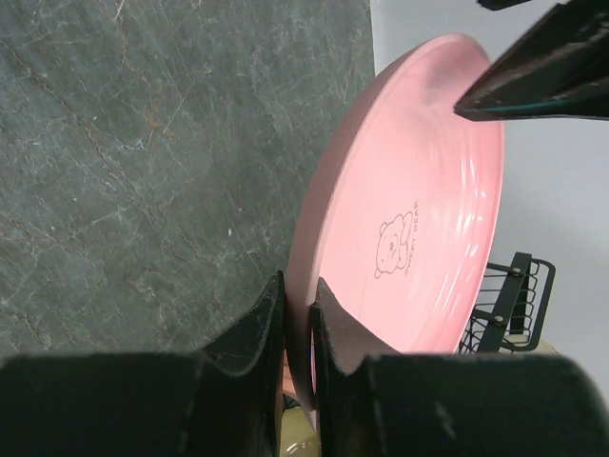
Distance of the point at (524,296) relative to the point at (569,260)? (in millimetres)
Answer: 140 millimetres
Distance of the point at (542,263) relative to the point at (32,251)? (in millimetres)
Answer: 522 millimetres
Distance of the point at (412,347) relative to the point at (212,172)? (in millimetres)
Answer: 249 millimetres
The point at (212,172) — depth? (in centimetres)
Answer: 37.2 centimetres
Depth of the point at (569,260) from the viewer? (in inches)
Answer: 22.2 inches
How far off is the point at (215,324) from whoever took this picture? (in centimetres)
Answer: 40.0 centimetres
